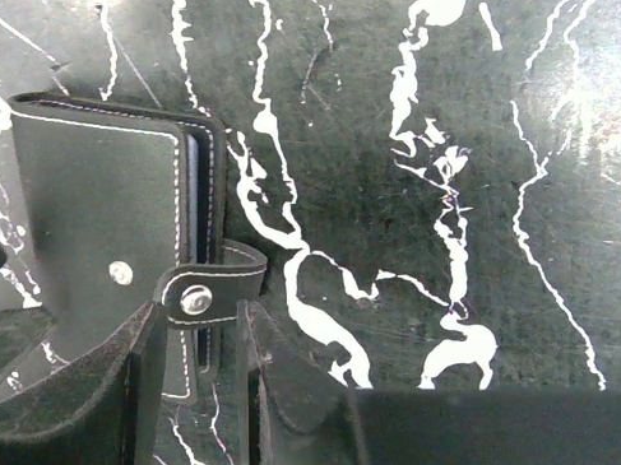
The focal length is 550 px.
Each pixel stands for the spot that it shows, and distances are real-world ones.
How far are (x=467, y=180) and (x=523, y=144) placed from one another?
16 millimetres

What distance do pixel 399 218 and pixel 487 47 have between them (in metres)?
0.050

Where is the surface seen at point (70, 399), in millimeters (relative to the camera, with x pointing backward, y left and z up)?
(-76, 35, -24)

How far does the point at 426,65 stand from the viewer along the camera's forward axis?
14.7 centimetres

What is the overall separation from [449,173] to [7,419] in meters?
0.125

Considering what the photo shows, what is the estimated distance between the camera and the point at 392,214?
16.6 cm

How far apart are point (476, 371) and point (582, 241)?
2.02 inches

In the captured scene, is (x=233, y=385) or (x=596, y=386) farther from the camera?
(x=233, y=385)

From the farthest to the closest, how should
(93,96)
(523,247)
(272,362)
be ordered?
(93,96)
(523,247)
(272,362)

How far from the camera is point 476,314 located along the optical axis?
17.1cm

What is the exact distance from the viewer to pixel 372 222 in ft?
0.553

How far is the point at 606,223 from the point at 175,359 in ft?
0.476

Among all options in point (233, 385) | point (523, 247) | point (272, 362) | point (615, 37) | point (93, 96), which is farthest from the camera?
point (233, 385)

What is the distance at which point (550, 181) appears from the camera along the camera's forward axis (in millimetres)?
150

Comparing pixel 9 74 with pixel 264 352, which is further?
pixel 9 74

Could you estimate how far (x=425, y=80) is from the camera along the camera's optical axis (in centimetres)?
14.8

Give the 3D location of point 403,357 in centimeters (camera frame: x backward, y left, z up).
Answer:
(-18.5, -2.9, -4.1)

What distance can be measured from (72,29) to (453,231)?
0.134 meters

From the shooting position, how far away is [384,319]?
181 mm

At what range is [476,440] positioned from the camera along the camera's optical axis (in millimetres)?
34

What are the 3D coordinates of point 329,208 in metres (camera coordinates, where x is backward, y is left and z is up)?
(-0.171, -0.005, 0.007)

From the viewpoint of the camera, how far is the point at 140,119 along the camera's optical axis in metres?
0.162

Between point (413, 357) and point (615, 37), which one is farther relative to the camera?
point (413, 357)
